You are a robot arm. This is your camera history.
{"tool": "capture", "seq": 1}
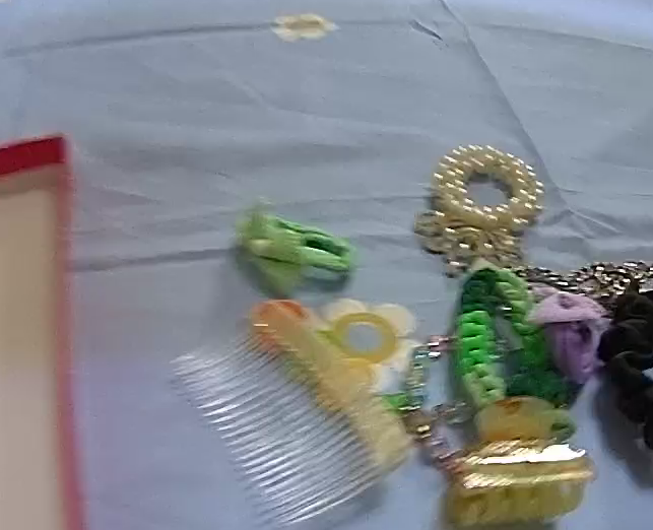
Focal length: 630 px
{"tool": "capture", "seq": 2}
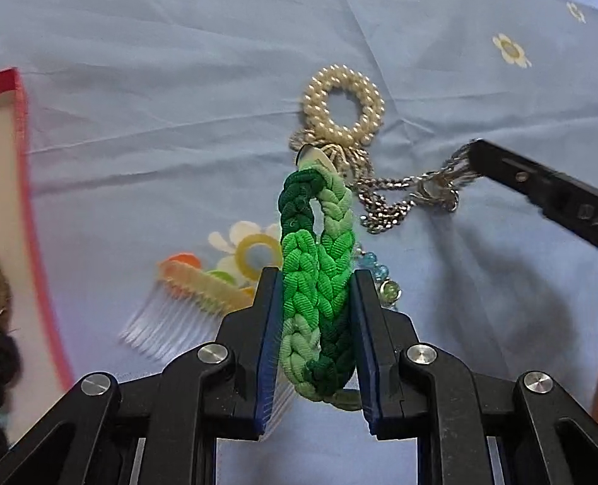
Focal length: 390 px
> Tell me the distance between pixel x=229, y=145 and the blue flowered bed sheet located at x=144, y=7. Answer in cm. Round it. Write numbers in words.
Fourteen centimetres.
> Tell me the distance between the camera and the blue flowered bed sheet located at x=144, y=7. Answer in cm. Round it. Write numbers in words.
Twenty-three centimetres.
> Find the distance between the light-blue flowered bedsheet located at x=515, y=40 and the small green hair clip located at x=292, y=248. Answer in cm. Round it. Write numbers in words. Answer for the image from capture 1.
Thirty-one centimetres.
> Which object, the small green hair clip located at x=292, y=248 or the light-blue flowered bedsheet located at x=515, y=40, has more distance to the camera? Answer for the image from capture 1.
The light-blue flowered bedsheet.
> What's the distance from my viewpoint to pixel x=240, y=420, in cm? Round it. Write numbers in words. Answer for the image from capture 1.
Twenty centimetres.
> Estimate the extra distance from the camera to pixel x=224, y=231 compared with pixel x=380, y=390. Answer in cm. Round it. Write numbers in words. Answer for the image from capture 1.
Seven centimetres.
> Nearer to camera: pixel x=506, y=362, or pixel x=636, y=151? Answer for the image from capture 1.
Pixel x=506, y=362.
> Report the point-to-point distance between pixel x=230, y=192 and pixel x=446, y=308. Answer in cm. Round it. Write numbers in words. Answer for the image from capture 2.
Fourteen centimetres.
